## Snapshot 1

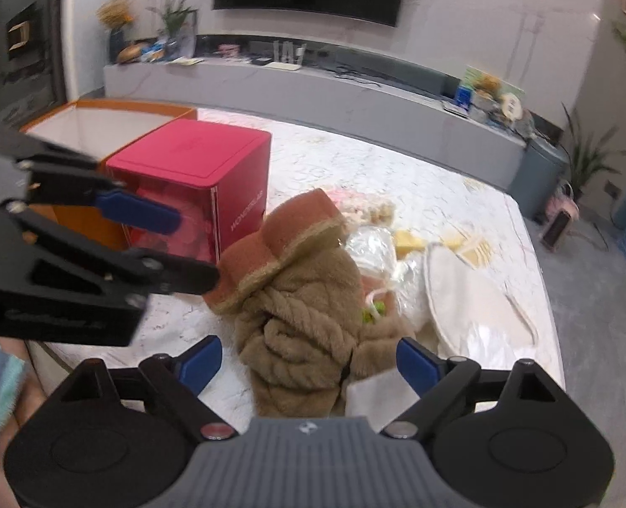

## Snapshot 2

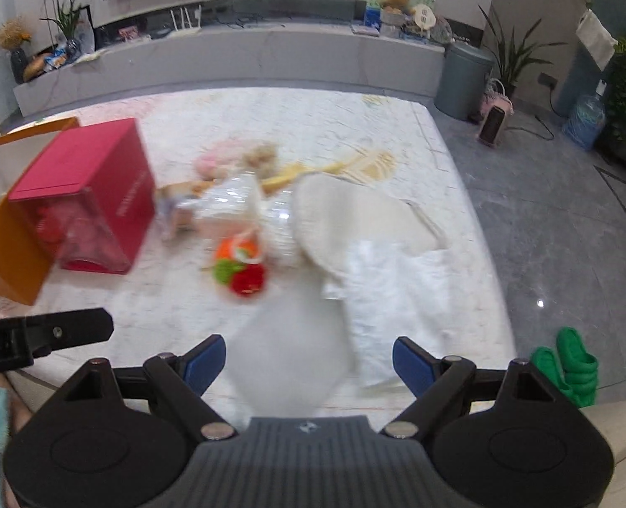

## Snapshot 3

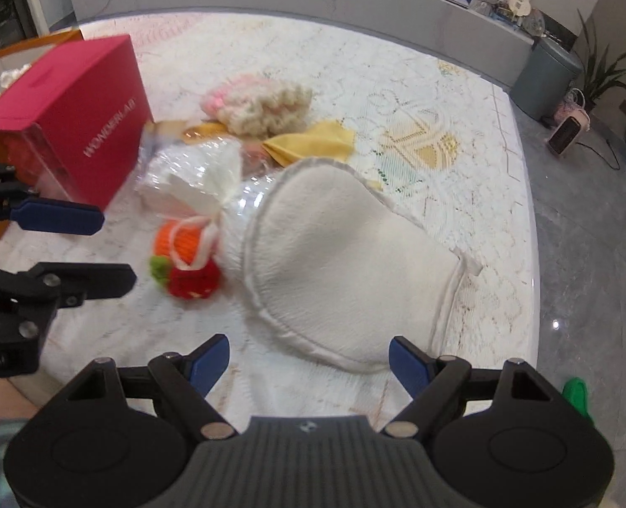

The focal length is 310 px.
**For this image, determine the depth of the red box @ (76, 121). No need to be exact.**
158 mm

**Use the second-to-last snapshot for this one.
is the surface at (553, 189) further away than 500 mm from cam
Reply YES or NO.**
YES

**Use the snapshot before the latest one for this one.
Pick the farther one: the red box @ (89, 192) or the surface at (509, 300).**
the surface at (509, 300)

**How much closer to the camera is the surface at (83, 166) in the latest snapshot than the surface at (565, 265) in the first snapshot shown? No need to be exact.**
919 mm

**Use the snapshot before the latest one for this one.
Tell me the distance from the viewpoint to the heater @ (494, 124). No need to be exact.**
1140 mm

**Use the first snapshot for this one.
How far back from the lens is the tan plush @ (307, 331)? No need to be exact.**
199 mm

